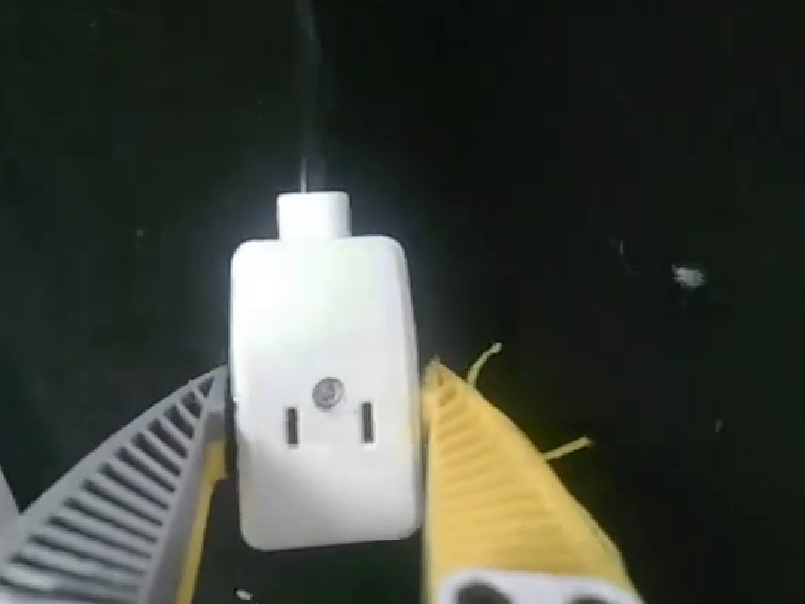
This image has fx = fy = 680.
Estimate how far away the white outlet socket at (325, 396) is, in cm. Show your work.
Physical size: about 6.1 cm
Edges: (312, 192), (335, 543)
Size in the image = sqrt((335 - 312)^2 + (543 - 192)^2) = 352 px
Distance = focal length * physical size / size in the image = 680 * 6.1 / 352 = 11.8 cm
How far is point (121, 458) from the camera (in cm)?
10.4
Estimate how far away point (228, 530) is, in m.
0.151
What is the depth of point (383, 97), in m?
0.165
